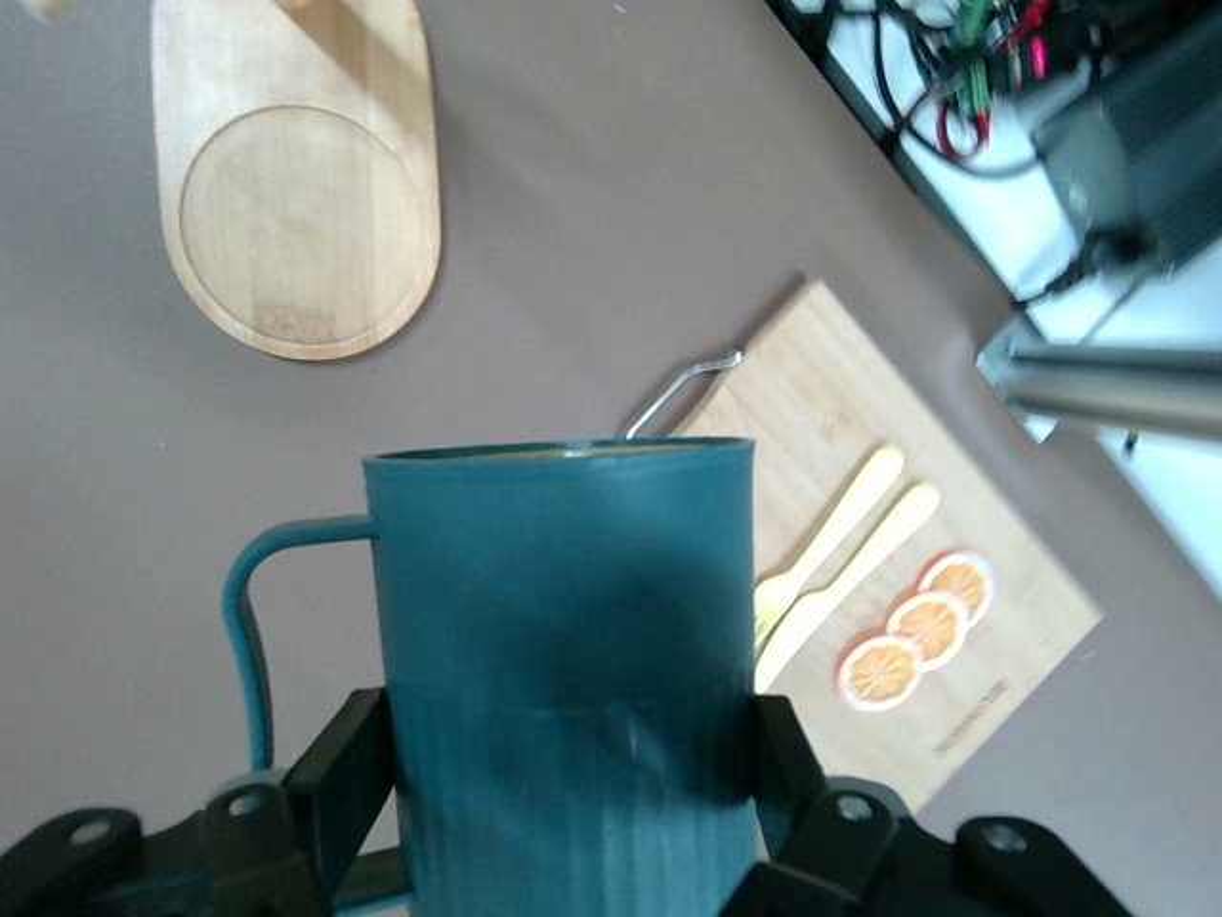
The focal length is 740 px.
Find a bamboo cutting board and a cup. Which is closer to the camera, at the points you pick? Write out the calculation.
Bamboo cutting board: pixel (294, 106), depth ≈ 37.5 cm
Cup: pixel (562, 583), depth ≈ 11.8 cm
Comparison: 11.8 < 37.5
Closer: cup
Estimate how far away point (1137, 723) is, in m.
0.57
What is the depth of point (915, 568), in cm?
48.6
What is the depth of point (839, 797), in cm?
11.2
